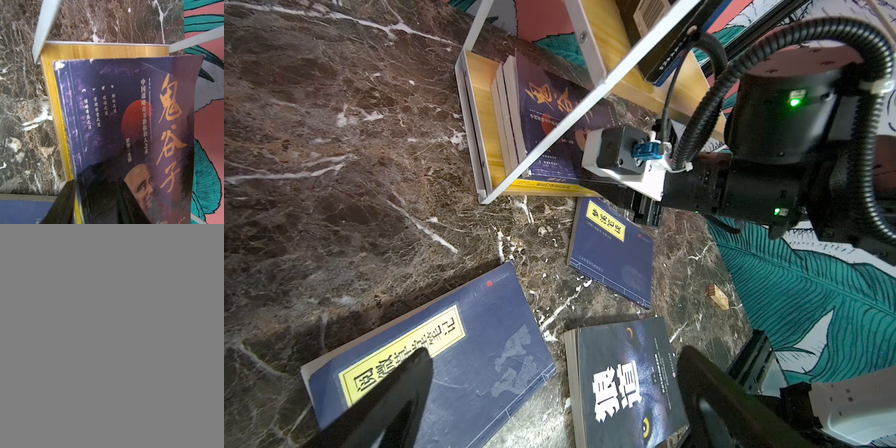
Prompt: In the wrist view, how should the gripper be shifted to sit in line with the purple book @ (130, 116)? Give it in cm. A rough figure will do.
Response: right: 3 cm, then up: 4 cm

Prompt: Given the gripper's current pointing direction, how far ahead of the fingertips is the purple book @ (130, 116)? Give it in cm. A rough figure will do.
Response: 4 cm

